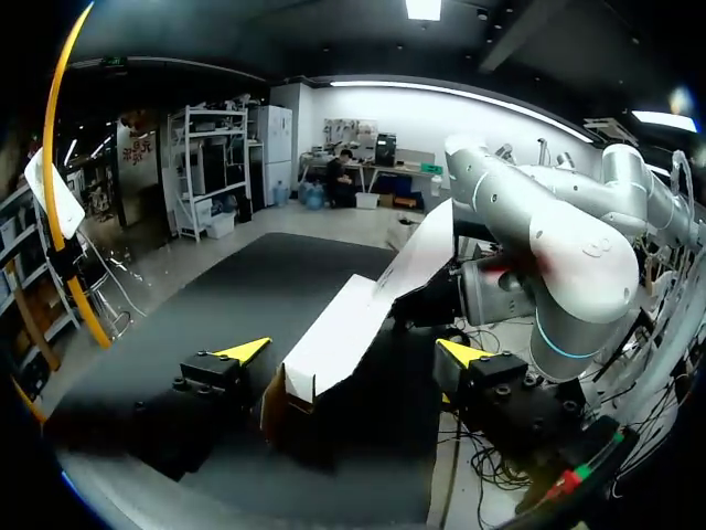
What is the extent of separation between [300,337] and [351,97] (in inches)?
204.58

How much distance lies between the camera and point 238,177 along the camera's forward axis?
3242mm

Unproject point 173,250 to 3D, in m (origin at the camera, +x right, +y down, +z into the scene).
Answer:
(-2.363, -0.118, 2.368)

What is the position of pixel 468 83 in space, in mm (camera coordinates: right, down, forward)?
(2173, -3370, 3121)

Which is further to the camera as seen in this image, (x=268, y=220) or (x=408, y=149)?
(x=408, y=149)

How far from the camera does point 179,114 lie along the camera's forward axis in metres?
1.980

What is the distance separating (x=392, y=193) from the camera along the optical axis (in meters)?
4.349

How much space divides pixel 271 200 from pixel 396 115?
3018mm

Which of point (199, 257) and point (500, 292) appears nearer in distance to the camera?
point (500, 292)

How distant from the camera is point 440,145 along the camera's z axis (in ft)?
13.294

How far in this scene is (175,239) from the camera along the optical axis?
2673 millimetres

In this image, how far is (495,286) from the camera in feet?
0.843

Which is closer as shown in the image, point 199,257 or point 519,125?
point 199,257

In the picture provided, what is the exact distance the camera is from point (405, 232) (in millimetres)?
2334

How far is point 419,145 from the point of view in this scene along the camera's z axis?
4186 mm

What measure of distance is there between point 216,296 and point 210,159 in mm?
2870

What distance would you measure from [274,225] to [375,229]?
1.452 m

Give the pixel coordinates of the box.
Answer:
[332,343]
